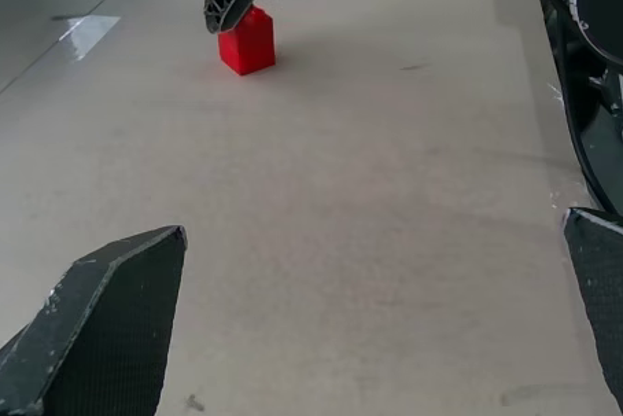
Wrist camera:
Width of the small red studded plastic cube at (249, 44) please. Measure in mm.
41 millimeters
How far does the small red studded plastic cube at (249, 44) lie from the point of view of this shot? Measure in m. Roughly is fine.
0.38 meters
